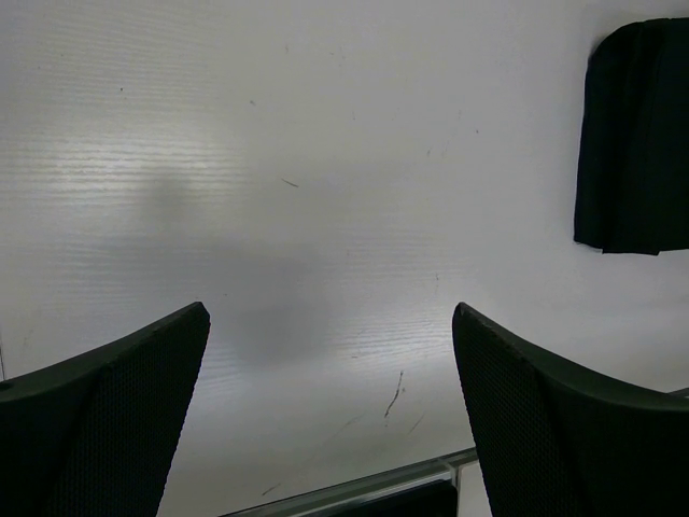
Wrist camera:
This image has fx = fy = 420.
The skirt at (635, 140) and the surface at (24, 274) differ in depth, and the closer of them is the surface at (24, 274).
The surface at (438, 97) is at a depth of 12.9 inches.
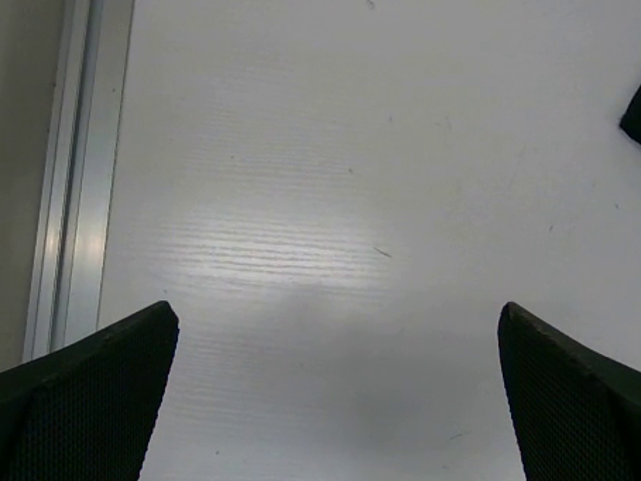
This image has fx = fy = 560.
The surface at (156, 354) is at a depth of 5.4 inches.
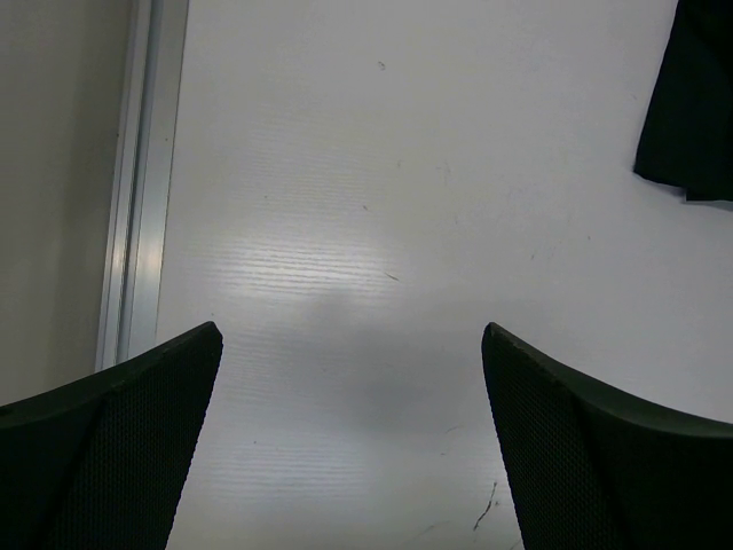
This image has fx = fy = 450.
The thin metal rail at (143, 172) is at a depth of 13.6 inches.
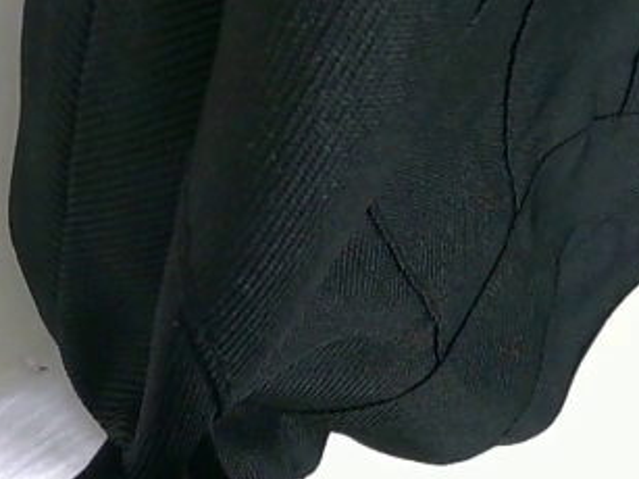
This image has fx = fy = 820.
The surface at (619, 1) is at a depth of 7.8 inches.
